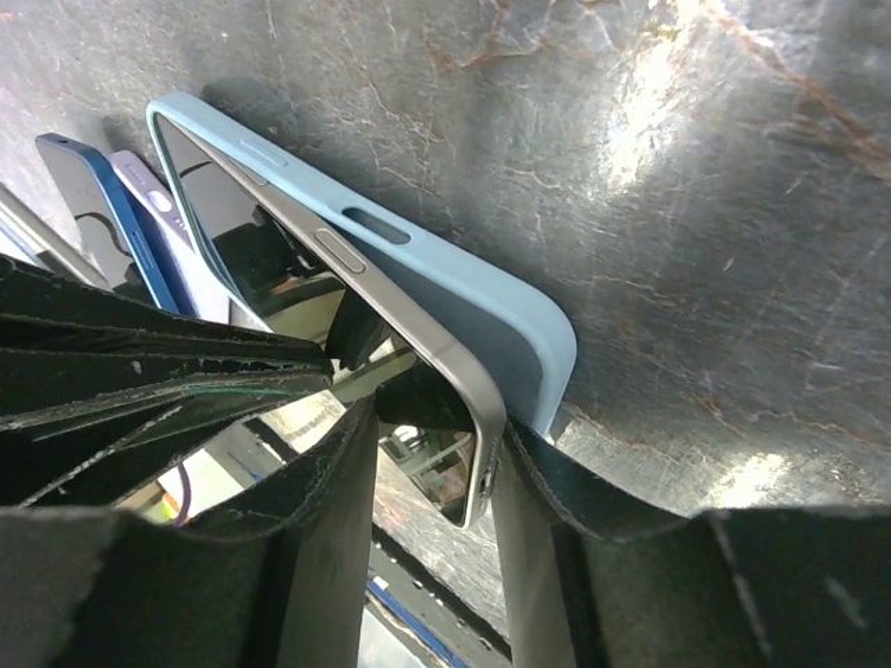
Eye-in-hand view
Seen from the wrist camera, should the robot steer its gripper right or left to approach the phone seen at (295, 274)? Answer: left
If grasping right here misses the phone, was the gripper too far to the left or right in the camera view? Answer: right
